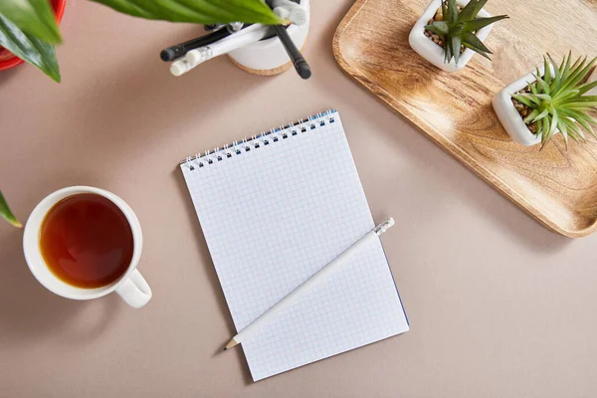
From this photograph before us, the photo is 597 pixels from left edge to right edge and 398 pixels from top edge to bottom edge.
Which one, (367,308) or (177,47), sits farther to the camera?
(367,308)

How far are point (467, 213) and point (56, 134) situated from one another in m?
0.54

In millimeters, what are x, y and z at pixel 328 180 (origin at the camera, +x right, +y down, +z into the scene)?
(39, -24, 657)

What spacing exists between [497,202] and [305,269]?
0.26 meters

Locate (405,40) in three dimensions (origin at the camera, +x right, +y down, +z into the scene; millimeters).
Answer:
(137, -203, 655)

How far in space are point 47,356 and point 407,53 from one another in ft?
1.99

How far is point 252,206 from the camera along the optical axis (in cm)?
66

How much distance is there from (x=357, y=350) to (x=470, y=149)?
30 centimetres

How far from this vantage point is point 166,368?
0.67 metres

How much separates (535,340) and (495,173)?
0.23 m

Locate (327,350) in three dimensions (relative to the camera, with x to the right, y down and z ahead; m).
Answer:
(0.04, 0.20, 0.66)

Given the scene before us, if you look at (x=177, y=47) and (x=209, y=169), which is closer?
(x=177, y=47)

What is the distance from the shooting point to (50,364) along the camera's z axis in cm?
66

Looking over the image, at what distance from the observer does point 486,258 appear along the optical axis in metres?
0.67

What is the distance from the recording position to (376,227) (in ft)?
2.15

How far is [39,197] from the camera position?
25.8 inches

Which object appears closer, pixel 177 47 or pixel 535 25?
pixel 177 47

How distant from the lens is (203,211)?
2.14ft

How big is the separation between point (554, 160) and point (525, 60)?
135 mm

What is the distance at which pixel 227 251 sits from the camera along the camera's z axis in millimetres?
656

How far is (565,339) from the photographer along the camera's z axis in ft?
2.23
